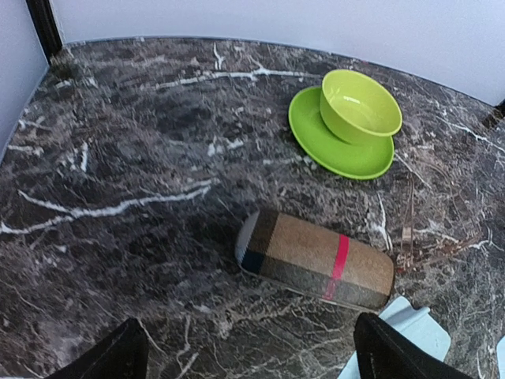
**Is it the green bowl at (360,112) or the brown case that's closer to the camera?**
brown case

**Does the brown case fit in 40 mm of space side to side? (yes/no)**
No.

